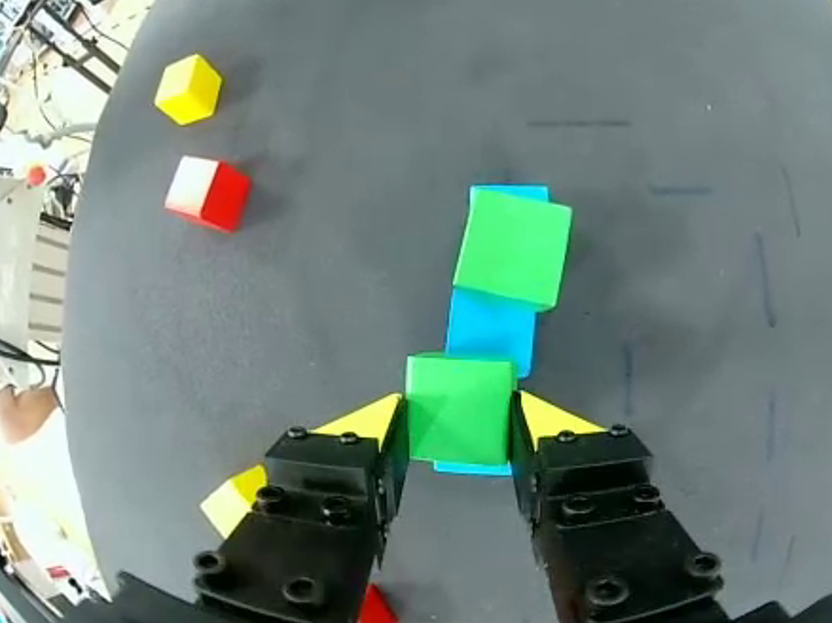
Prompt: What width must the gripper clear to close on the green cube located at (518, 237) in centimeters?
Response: 2.9 centimetres

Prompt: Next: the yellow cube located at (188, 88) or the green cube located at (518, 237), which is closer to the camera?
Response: The green cube

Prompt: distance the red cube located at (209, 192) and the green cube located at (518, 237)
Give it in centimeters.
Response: 14.6 centimetres

